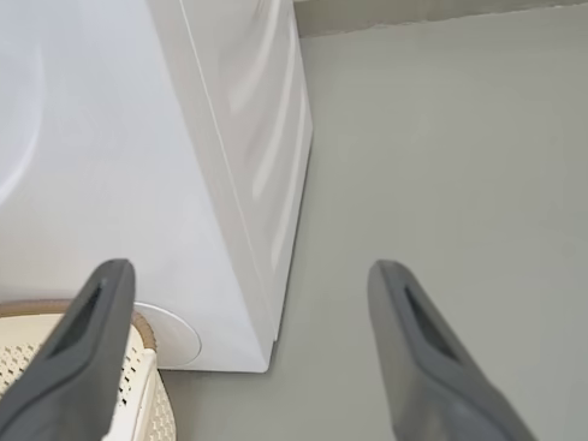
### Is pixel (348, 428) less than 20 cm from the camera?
no

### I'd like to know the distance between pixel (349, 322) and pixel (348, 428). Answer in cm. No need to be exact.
about 11 cm

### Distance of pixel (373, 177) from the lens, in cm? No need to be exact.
about 77 cm

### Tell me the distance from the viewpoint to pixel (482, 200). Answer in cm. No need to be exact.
about 70 cm

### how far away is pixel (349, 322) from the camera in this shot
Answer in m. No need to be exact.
about 0.61 m

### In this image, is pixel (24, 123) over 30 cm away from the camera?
yes

